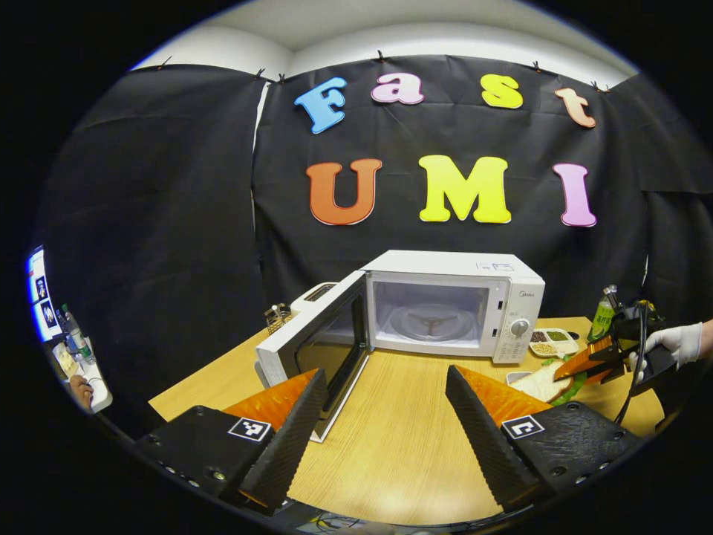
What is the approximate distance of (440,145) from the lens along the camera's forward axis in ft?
2.56

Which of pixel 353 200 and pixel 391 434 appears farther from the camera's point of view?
pixel 353 200

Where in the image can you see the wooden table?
[393, 452]

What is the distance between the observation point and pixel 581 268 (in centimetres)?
62.9

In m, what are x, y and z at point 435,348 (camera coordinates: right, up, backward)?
(0.189, -0.228, -0.528)

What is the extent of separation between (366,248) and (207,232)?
664 mm

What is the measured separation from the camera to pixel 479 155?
0.74 meters

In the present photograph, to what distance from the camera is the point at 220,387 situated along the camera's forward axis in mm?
424

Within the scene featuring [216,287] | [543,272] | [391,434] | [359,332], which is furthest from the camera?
[216,287]

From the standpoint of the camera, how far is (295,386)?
122 mm

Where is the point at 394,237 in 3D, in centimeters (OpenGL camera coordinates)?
(14.2, 13.2, -89.5)

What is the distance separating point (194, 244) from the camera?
0.79 metres

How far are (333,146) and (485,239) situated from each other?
75.4 centimetres

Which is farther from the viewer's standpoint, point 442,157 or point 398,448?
point 442,157

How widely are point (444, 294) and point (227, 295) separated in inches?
33.96

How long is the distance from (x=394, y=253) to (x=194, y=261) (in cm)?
77.7

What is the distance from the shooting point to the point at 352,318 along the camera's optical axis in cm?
49.0

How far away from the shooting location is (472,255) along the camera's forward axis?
2.077ft
